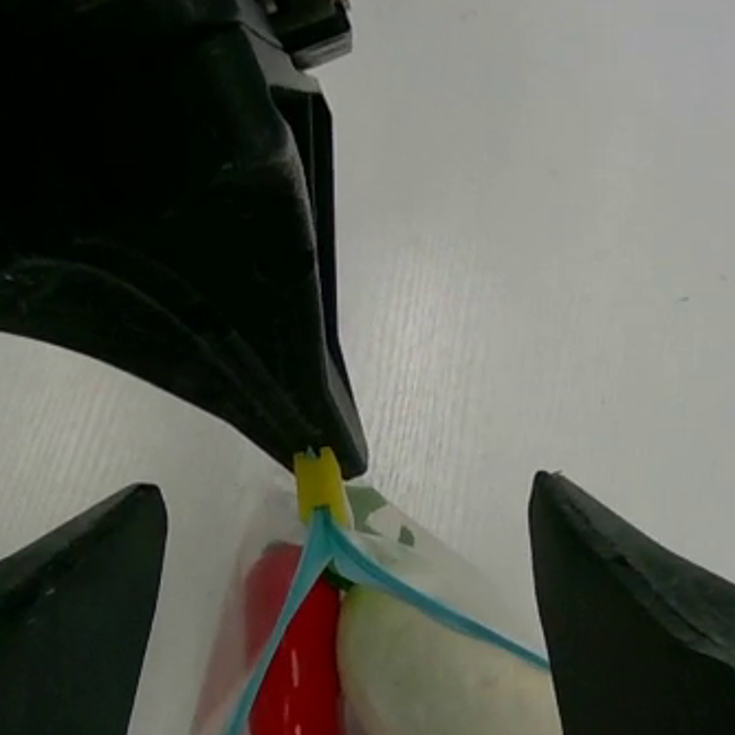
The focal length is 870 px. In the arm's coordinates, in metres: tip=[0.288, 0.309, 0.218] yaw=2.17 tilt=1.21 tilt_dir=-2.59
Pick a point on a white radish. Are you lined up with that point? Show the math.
White radish: pixel (456, 716)
Where the gripper would land if lowered straight down: (334, 524)
Error right in the image ≈ 0.039 m
Error up in the image ≈ -0.037 m
Image right, in the arm's axes = (cos(yaw), sin(yaw)) = (cos(2.17), sin(2.17)) = (-0.564, 0.826)
Image up, in the arm's axes = (-sin(yaw), cos(yaw)) = (-0.826, -0.564)
Move = error right × image right + error up × image up = 0.039 × (-0.564, 0.826) + (-0.037) × (-0.826, -0.564) = (0.009, 0.053) m
Goal = tip + move = (0.288, 0.309) + (0.009, 0.053) = (0.297, 0.362) m
Distance to move = √(0.009² + 0.053²) = 0.054 m
Lined up (within 0.02 m)? 0.054 ≥ 0.02, so no
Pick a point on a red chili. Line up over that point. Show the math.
Red chili: pixel (295, 720)
Where the gripper would land if lowered straight down: (334, 524)
Error right in the image ≈ -0.002 m
Error up in the image ≈ -0.039 m
Image right, in the arm's axes = (cos(yaw), sin(yaw)) = (cos(2.17), sin(2.17)) = (-0.564, 0.826)
Image up, in the arm's axes = (-sin(yaw), cos(yaw)) = (-0.826, -0.564)
Move = error right × image right + error up × image up = -0.002 × (-0.564, 0.826) + (-0.039) × (-0.826, -0.564) = (0.033, 0.020) m
Goal = tip + move = (0.288, 0.309) + (0.033, 0.020) = (0.321, 0.329) m
Distance to move = √(0.033² + 0.020²) = 0.039 m
Already lined up (within 0.02 m)? 0.039 ≥ 0.02, so no
